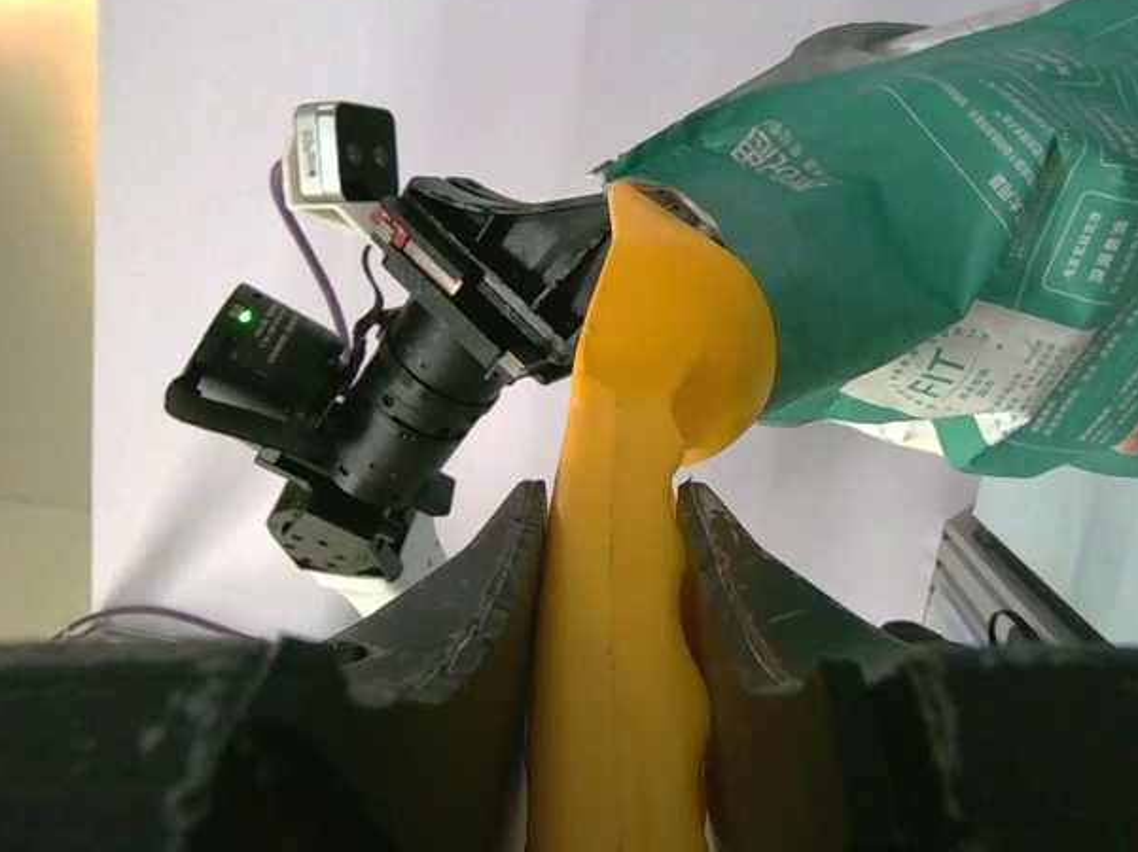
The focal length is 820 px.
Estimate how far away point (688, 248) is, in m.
0.181
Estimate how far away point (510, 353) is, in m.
0.338
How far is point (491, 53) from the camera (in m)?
0.783
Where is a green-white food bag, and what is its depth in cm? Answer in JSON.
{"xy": [1048, 209], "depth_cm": 23.0}
